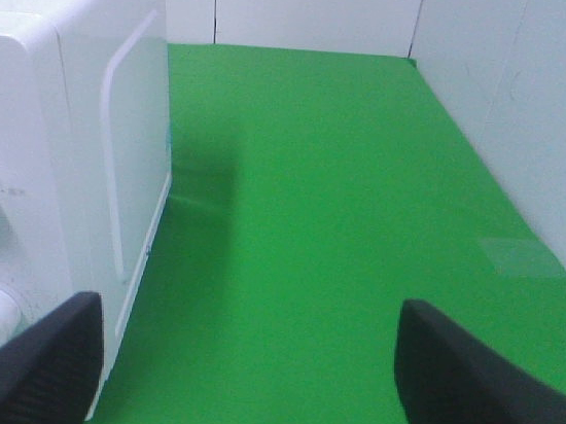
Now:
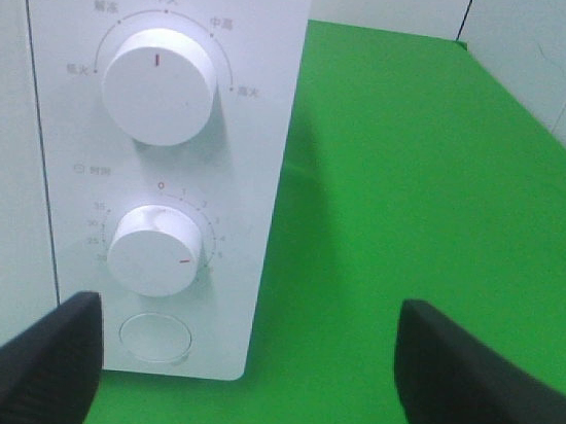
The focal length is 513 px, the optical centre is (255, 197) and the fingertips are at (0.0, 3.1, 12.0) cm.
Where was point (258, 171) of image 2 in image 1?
[47, 251]
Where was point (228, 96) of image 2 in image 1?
[2, 196]
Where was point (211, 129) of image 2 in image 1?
out of view
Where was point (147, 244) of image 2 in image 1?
out of view
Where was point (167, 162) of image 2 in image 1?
out of view
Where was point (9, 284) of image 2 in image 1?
out of view
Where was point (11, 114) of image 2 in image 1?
out of view
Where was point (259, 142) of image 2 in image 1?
[40, 229]
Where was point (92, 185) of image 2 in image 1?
out of view
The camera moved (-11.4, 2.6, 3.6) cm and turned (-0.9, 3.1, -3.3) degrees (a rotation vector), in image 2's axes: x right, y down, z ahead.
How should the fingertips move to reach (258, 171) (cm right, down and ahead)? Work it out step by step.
Same point in image 1: (47, 251)
Lens distortion: small
With the camera's turn undone = (47, 251) rotated by (0.9, -3.1, 3.3) degrees = (12, 231)
Disparity in x = 12 − 258 = -246 px
Pixels from centre = 12 − 255 = -243 px
Depth = (focal length × move right − pixels from centre × move ahead) ÷ disparity = (513 × (-11.4) − (-243) × 3.6) ÷ (-246) = (-5848.2 − (-874.8)) ÷ (-246) = -4973.4 ÷ (-246) = 20.2 cm
Right of the camera = (x − centre x) × depth ÷ focal length = (258 − 255) × 20.2 ÷ 513 = 0.1 cm
Down from the camera = (y − centre y) × depth ÷ focal length = (171 − 197) × 20.2 ÷ 513 = -1.0 cm
Offset = (right, down, depth) − fingertips = (0.1, -1.0, 20.2) − (0.0, 3.1, 12.0) = (0.1, -4.1, 8.2) cm
Would the fingertips close on that exact spot? no
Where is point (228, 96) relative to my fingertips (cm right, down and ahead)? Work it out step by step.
Same point in image 1: (2, 196)
Lens distortion: small
With the camera's turn undone = (2, 196) rotated by (0.9, -3.1, 3.3) degrees = (-33, 172)
Disparity in x = -33 − 228 = -261 px
Pixels from centre = -33 − 255 = -288 px
Depth = (focal length × move right − pixels from centre × move ahead) ÷ disparity = (513 × (-11.4) − (-288) × 3.6) ÷ (-261) = (-5848.2 − (-1036.8)) ÷ (-261) = -4811.4 ÷ (-261) = 18.4 cm
Right of the camera = (x − centre x) × depth ÷ focal length = (228 − 255) × 18.4 ÷ 513 = -1.0 cm
Down from the camera = (y − centre y) × depth ÷ focal length = (96 − 197) × 18.4 ÷ 513 = -3.6 cm
Offset = (right, down, depth) − fingertips = (-1.0, -3.6, 18.4) − (0.0, 3.1, 12.0) = (-1.0, -6.7, 6.4) cm
Would the fingertips close on that exact spot? no
